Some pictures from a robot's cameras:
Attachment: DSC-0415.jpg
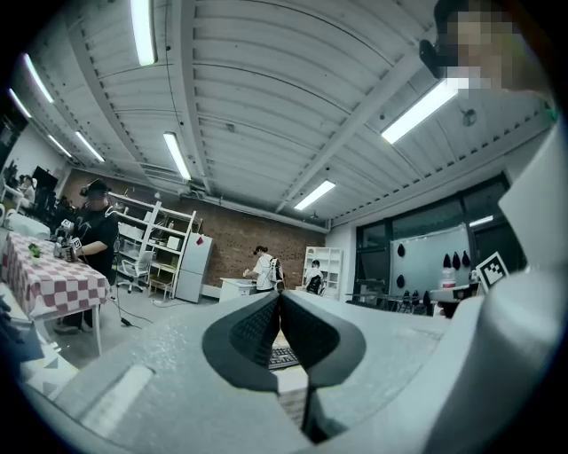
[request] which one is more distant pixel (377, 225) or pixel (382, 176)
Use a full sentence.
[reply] When pixel (377, 225) and pixel (382, 176) are compared by camera distance, the farther is pixel (377, 225).
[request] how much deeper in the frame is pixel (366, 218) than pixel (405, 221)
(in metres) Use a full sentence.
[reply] From the camera, pixel (366, 218) is more distant than pixel (405, 221) by 0.7 m.
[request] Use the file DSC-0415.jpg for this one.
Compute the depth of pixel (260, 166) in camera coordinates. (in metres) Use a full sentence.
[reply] Seen from the camera, pixel (260, 166) lies at a depth of 2.4 m.
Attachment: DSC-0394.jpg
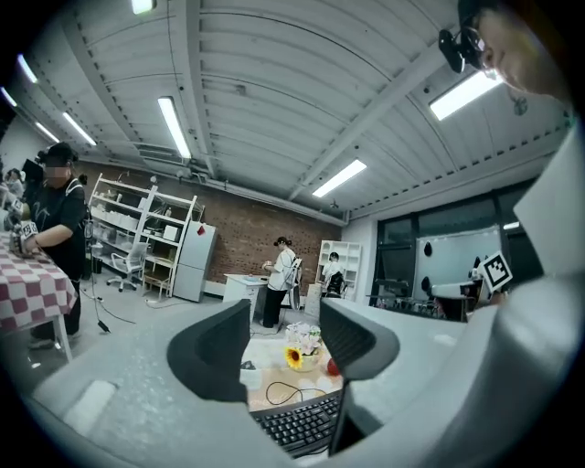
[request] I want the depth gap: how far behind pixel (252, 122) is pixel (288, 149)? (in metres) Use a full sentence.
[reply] In this image, pixel (288, 149) is behind pixel (252, 122) by roughly 0.5 m.
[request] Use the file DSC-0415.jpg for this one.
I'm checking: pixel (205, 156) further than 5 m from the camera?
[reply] No.
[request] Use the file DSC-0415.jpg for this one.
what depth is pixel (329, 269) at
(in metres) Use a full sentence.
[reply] In camera coordinates, pixel (329, 269) has a depth of 3.4 m.
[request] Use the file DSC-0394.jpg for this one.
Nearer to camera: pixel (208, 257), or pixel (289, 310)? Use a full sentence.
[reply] Of the two, pixel (208, 257) and pixel (289, 310), the one nearest the camera is pixel (208, 257).
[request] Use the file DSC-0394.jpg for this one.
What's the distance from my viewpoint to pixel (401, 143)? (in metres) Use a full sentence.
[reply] The range from the camera to pixel (401, 143) is 1.4 m.
